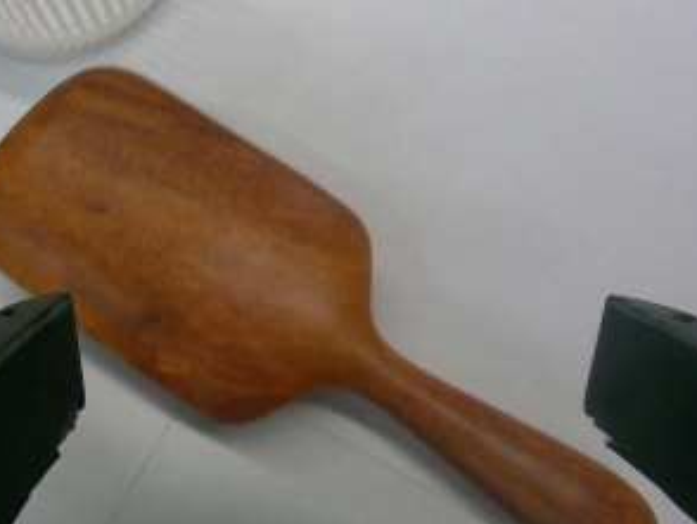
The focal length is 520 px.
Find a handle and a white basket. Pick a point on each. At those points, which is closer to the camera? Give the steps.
Handle: at (565, 496), depth ≈ 14.6 cm
White basket: at (41, 29), depth ≈ 23.7 cm
Depths: 14.6 < 23.7
Closer to the camera: handle
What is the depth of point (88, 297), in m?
0.16
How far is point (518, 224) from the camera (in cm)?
19.6
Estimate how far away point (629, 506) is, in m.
0.15
